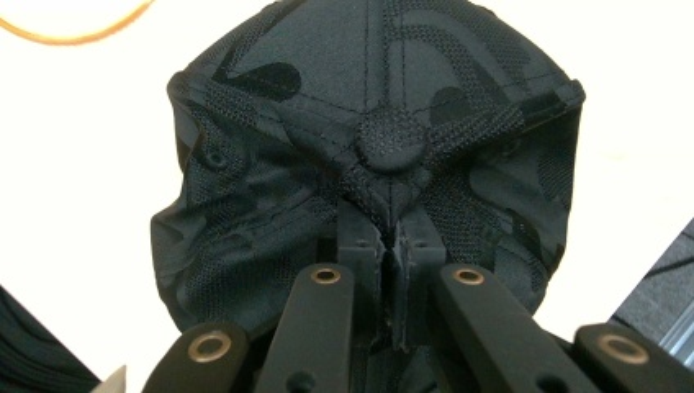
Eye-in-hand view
How far into the scene is point 378,100, counting from the camera, in centimetres? Use a full sentence.
Answer: The picture puts point 378,100 at a depth of 9.7 cm.
Compute the depth of the crown button at 392,144 in camera coordinates. [centimetres] Use a full sentence.
Answer: From the viewpoint of this photo, the crown button at 392,144 is 9.3 cm away.
depth of point 259,105
[centimetres] Use a full sentence.
Answer: The estimated depth of point 259,105 from the camera is 9.8 cm.
i need the depth for point 329,117
[centimetres] Use a full sentence.
Answer: Measured from the camera, point 329,117 is 9.7 cm away.
